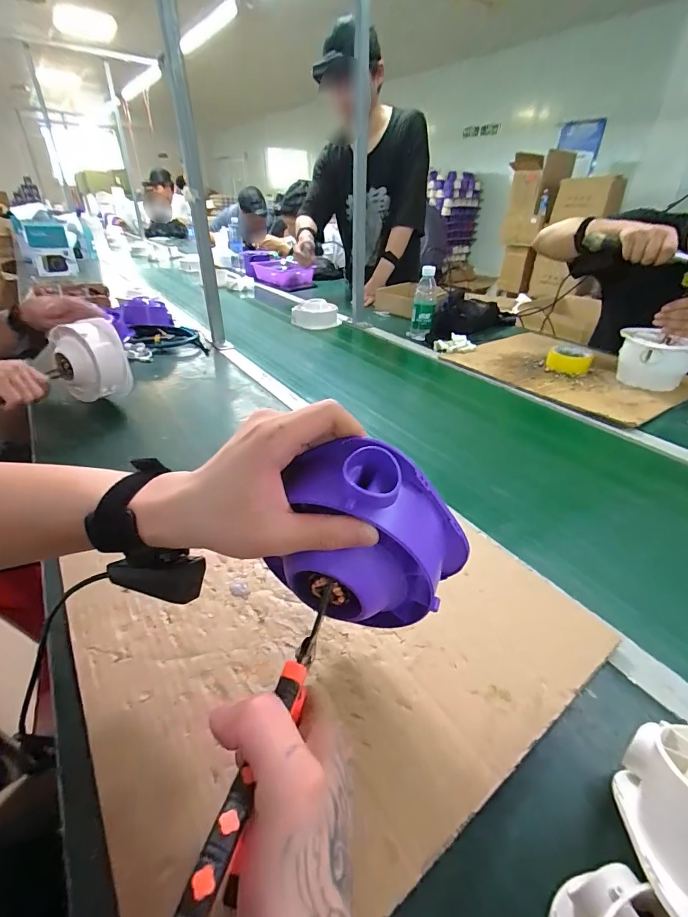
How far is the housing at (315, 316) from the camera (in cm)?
128.2
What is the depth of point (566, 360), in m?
0.952
